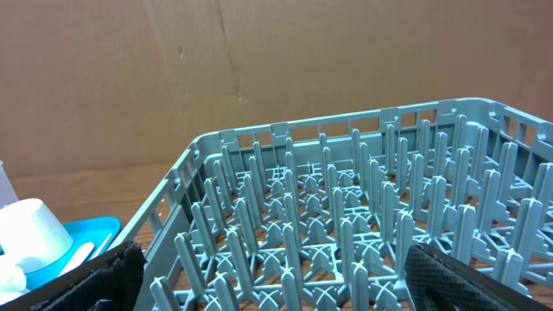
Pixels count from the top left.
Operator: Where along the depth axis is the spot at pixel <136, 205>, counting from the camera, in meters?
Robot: 0.523 meters
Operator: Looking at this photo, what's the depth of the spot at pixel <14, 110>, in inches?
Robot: 26.4 inches
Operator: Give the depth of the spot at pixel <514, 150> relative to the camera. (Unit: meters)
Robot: 0.333 meters
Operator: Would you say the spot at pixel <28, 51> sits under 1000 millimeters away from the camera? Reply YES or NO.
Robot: YES
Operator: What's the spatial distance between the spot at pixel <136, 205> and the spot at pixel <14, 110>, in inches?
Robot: 17.6 inches
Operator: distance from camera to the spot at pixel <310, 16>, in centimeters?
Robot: 51.9 centimeters
